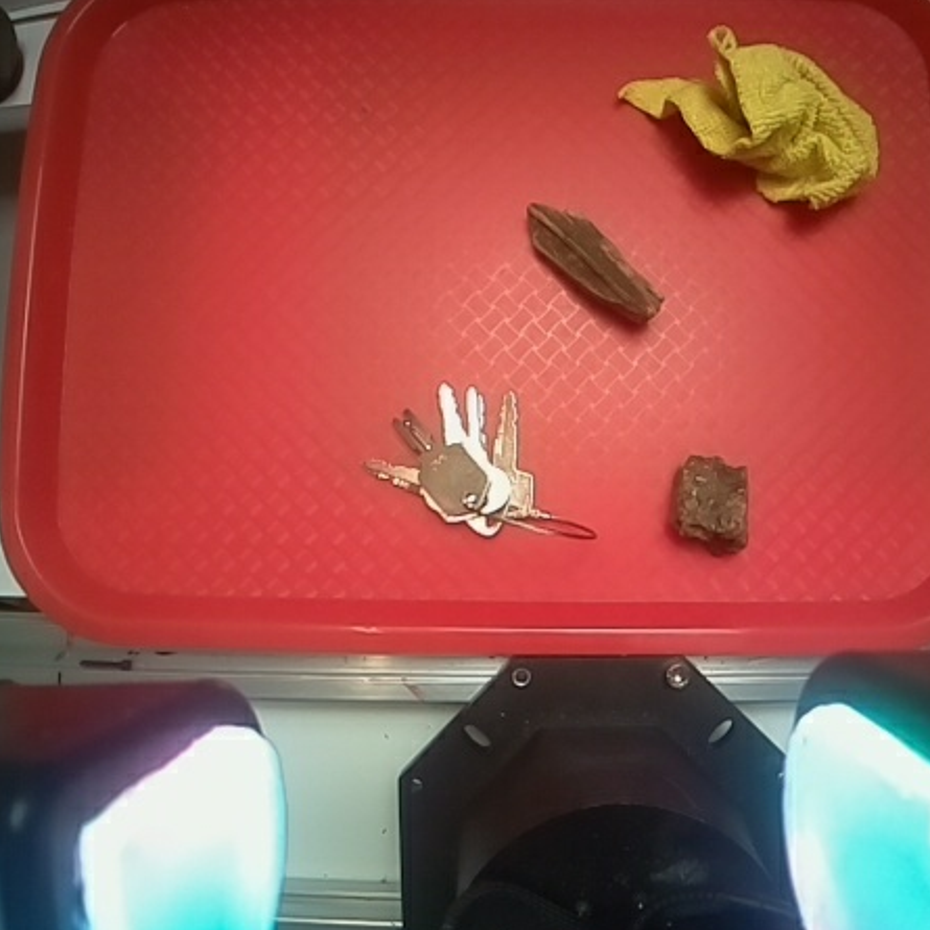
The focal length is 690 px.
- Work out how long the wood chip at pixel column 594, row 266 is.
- Looks like 6.4 cm.
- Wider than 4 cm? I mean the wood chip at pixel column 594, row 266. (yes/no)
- no
